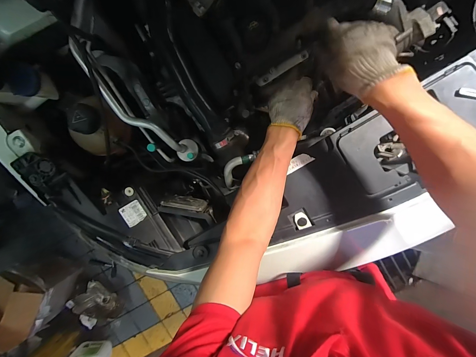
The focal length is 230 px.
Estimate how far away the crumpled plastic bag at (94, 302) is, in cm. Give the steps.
Edge pixels: (87, 283), (118, 316)
True size: about 25.4 cm
Size in pixels = sqrt((118 - 87)^2 + (316 - 283)^2) = 45 px
Distance from the camera = focal length * true size / size in pixels = 230 * 25.4 / 45 = 129.8 cm
